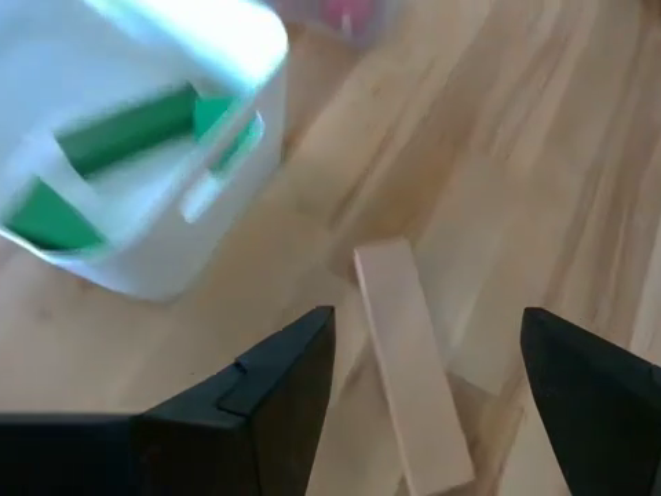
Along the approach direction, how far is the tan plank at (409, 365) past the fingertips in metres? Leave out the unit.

0.090

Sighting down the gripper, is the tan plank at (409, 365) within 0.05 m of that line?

No

